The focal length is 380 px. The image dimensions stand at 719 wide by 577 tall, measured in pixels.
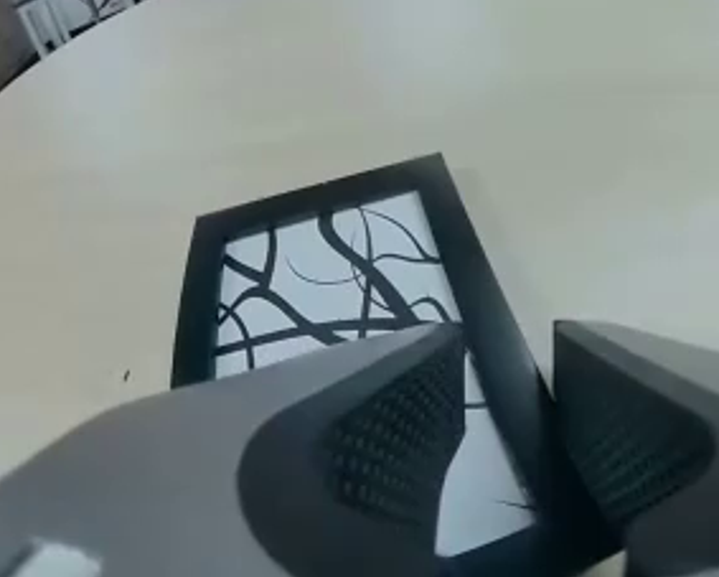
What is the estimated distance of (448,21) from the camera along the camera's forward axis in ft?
0.79

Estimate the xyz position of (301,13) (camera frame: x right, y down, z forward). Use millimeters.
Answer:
(-72, -236, 306)

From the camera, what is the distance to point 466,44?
0.21 m

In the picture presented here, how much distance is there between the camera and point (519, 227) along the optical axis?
13.3 cm

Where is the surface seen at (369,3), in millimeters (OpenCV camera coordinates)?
(-10, -245, 289)

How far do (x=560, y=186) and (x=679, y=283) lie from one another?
6.0 cm

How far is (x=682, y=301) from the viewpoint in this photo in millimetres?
97

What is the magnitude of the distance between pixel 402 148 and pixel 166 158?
5.49 inches

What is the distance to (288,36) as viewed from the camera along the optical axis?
0.915 ft

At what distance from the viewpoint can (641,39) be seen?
0.563ft

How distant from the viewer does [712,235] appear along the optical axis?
10.1 cm

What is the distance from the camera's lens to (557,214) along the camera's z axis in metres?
0.13

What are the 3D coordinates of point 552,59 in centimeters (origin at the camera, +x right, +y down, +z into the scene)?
(11.0, -13.6, 18.3)

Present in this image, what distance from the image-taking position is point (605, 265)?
0.371 ft
